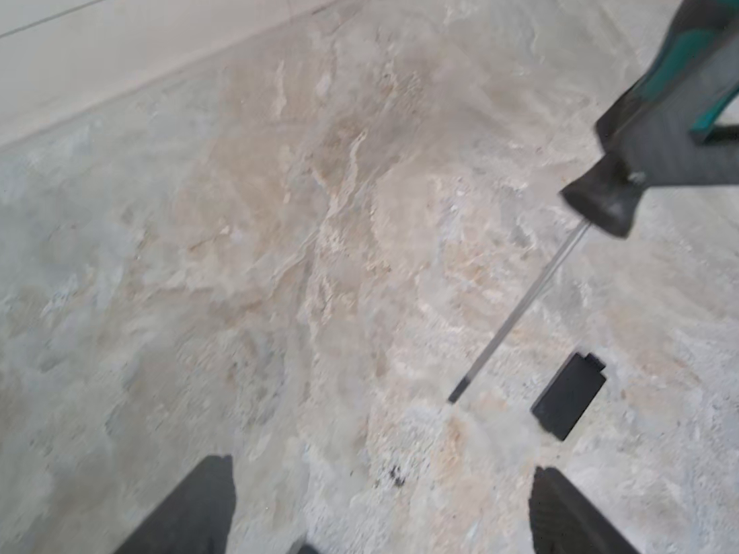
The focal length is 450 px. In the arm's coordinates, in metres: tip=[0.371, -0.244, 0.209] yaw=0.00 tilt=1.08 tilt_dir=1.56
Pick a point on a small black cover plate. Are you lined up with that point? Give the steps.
Small black cover plate: pixel (571, 396)
Going straight down, the gripper lands at: (371, 532)
Error right in the picture ≈ 0.132 m
Error up in the picture ≈ 0.070 m
Picture right, in the arm's axes = (cos(yaw), sin(yaw)) = (cos(0.00), sin(0.00)) = (1.000, 0.000)
Picture up, in the arm's axes = (-sin(yaw), cos(yaw)) = (0.000, 1.000)
Move = error right × picture right + error up × picture up = 0.132 × (1.000, 0.000) + 0.070 × (0.000, 1.000) = (0.132, 0.070) m
Target = tip + move = (0.371, -0.244) + (0.132, 0.070) = (0.503, -0.174) m
Distance to move = √(0.132² + 0.070²) = 0.149 m
Lined up (within 0.02 m)? 0.149 ≥ 0.02, so no
